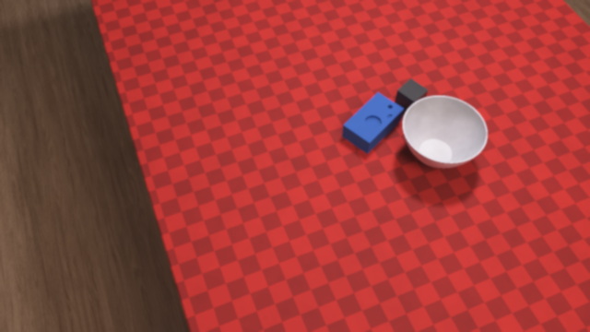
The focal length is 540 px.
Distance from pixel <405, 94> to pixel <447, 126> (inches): 3.3 inches
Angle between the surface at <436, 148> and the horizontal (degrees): 0 degrees
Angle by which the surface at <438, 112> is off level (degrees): 62 degrees
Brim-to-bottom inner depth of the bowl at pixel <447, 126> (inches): 2.5 inches
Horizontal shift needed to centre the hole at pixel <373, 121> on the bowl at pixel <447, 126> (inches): 4.1 inches
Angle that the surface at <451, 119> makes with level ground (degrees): 61 degrees
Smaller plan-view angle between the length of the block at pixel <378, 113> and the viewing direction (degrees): 42 degrees
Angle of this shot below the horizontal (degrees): 57 degrees
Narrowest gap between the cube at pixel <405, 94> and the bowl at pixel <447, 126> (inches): 1.1 inches
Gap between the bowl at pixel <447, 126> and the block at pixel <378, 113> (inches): 1.1 inches
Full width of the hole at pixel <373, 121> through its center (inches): 1.0 inches
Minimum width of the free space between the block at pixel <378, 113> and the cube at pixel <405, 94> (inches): 0.7 inches
